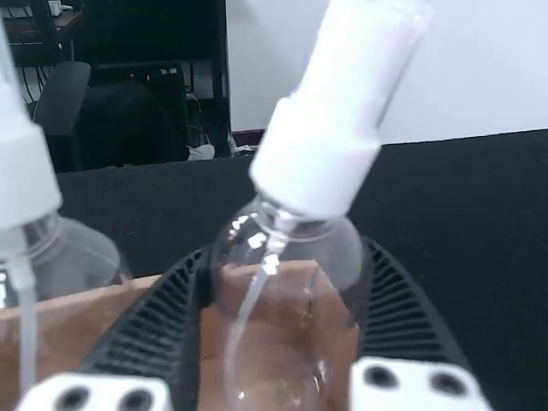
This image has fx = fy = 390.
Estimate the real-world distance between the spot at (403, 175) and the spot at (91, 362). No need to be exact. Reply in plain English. Taking depth into account, the spot at (403, 175) and the spot at (91, 362) are 10 in apart.
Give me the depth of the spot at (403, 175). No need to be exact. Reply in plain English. From the viewpoint of this photo, the spot at (403, 175) is 11 in away.
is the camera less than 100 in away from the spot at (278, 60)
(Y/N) Y.
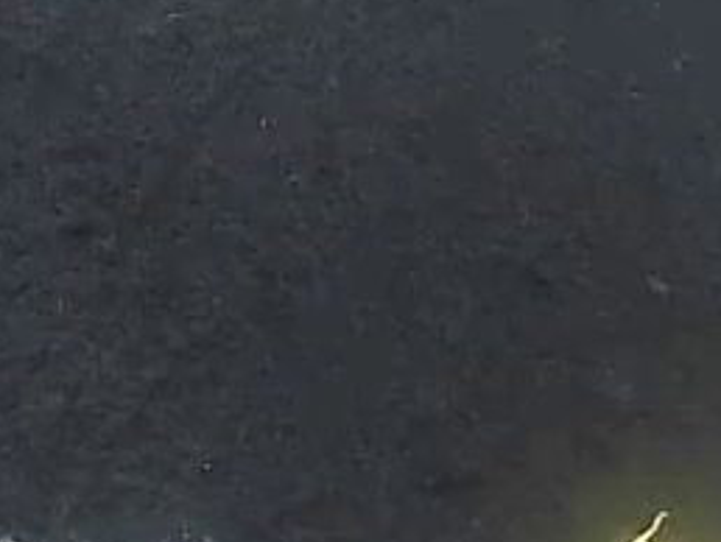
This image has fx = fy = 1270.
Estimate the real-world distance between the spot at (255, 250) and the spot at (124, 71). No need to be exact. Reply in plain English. Taking depth into account, the spot at (255, 250) and the spot at (124, 71) are 2 in apart.
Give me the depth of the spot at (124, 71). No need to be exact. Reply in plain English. From the viewpoint of this photo, the spot at (124, 71) is 11 in away.
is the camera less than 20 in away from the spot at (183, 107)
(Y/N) Y.
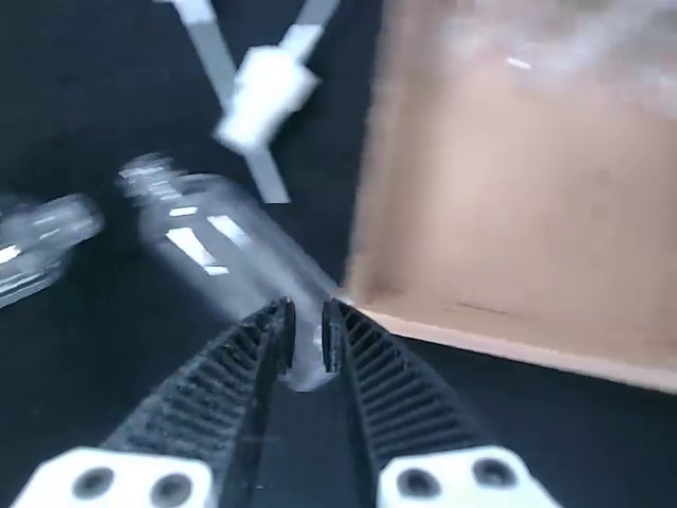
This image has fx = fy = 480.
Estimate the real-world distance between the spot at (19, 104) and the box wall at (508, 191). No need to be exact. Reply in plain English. Taking depth into account, the spot at (19, 104) and the box wall at (508, 191) are 9 in apart.
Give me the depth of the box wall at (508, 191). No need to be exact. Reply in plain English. From the viewpoint of this photo, the box wall at (508, 191) is 8 in away.
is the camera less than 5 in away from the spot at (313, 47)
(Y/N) N.
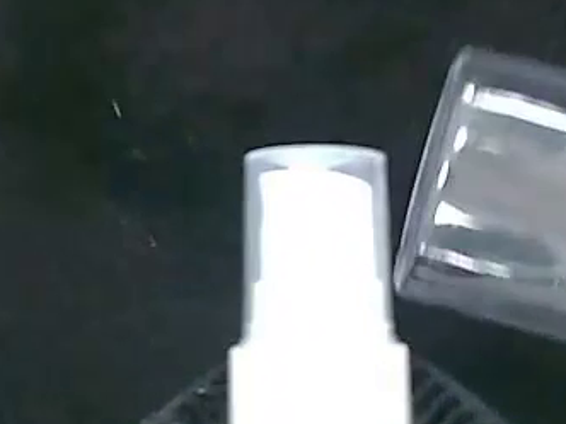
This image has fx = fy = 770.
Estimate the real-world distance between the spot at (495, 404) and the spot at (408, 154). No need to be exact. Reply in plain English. Taking depth into account, the spot at (495, 404) and the spot at (408, 154) are 2 in apart.
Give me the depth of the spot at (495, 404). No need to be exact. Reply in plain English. From the viewpoint of this photo, the spot at (495, 404) is 6 in away.
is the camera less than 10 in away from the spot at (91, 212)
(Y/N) Y.
